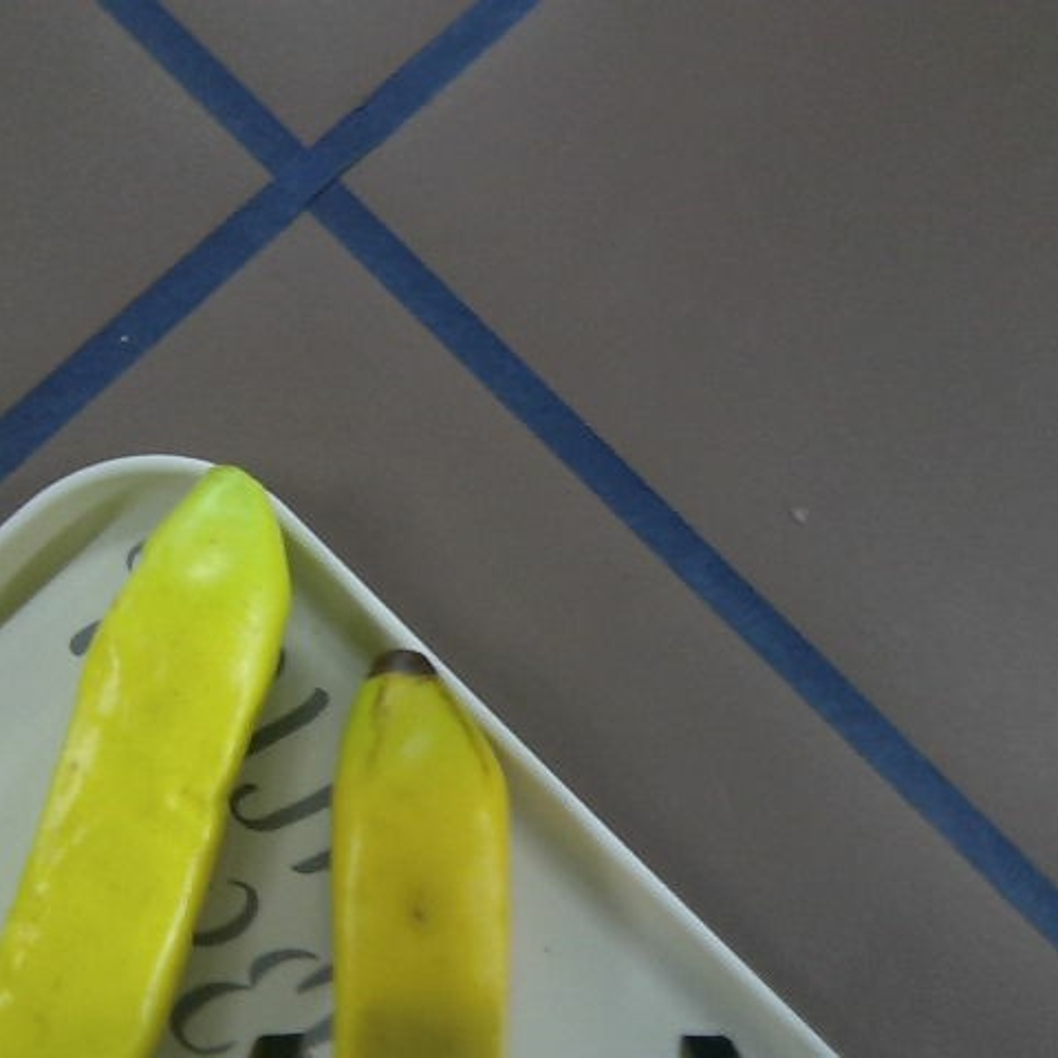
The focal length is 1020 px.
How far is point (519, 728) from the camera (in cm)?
20.8
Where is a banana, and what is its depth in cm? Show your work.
Location: (76, 981)
Edge pixels: (62, 753), (223, 815)
Apparent size = sqrt((223 - 62)^2 + (815 - 753)^2) = 173 px
Physical size: about 2.9 cm
Distance from the camera = focal length * physical size / apparent size = 1020 * 2.9 / 173 = 17.1 cm
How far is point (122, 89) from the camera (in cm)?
21.9
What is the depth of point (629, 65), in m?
0.23
